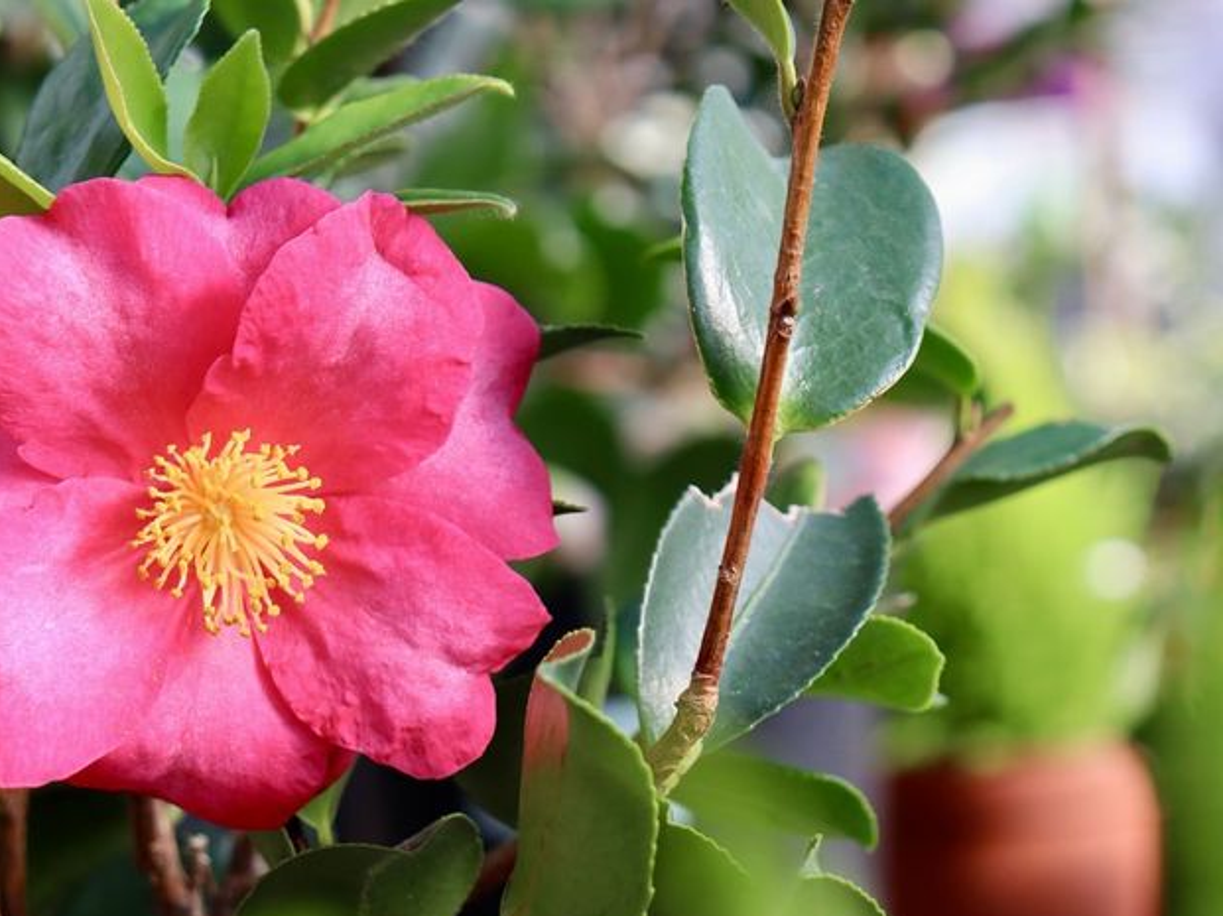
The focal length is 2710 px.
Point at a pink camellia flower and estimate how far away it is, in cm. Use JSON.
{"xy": [211, 503], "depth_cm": 29.5}
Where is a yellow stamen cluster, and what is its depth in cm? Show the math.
Position in the image: (231, 528)
Edge pixels: (170, 446), (280, 611)
Size in pixels = √((280 − 170)² + (611 − 446)²) = 198 px
Real size ≈ 2.2 cm
Depth = focal length × real size / size in pixels = 2710 × 2.2 / 198 = 30.1 cm
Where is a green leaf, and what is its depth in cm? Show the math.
Position in the image: (836, 268)
Edge pixels: (713, 87), (871, 398)
Size in pixels = √((871 − 713)² + (398 − 87)²) = 349 px
Real size ≈ 3.7 cm
Depth = focal length × real size / size in pixels = 2710 × 3.7 / 349 = 28.7 cm
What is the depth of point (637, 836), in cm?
25.8
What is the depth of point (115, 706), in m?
0.275
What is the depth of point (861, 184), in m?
0.303
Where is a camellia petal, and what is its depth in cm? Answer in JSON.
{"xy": [30, 637], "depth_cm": 27.5}
